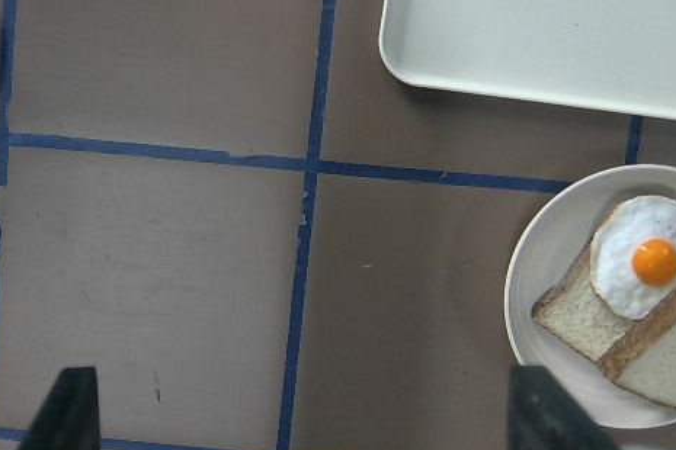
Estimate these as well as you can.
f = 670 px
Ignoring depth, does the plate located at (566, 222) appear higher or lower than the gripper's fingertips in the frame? higher
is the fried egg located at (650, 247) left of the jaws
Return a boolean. false
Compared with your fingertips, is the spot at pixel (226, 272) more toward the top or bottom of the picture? top
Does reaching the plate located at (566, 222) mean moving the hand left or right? right
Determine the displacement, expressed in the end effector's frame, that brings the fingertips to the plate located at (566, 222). right by 0.228 metres / down by 0.043 metres / forward by 0.350 metres
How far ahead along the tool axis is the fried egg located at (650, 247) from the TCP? 0.322 metres
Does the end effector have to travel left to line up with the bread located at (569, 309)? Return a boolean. false
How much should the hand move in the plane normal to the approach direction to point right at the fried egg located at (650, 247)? right by 0.276 metres / down by 0.055 metres
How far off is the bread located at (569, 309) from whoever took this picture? 0.501 metres
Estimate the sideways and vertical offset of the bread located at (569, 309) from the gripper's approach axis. right by 0.226 metres / down by 0.106 metres
